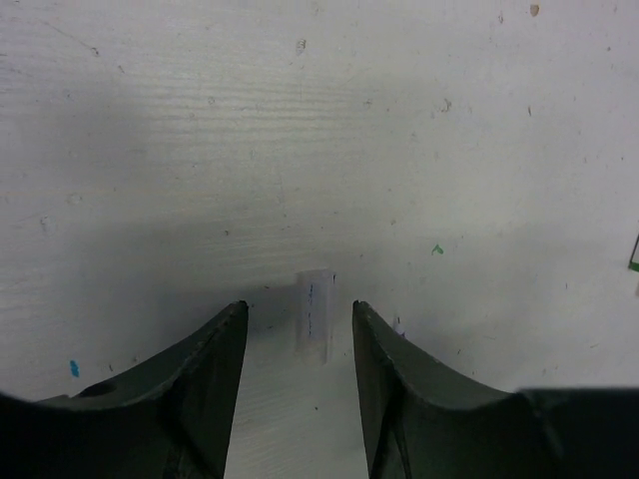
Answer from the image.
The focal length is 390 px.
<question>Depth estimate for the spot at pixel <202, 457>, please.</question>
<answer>8.8 centimetres</answer>
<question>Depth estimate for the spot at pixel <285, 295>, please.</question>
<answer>16.0 centimetres</answer>
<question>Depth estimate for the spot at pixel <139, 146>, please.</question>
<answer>12.2 centimetres</answer>
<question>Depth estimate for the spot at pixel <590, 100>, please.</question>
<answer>22.5 centimetres</answer>
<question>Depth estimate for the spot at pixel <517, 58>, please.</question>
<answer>18.9 centimetres</answer>
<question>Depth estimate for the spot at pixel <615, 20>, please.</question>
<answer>21.8 centimetres</answer>
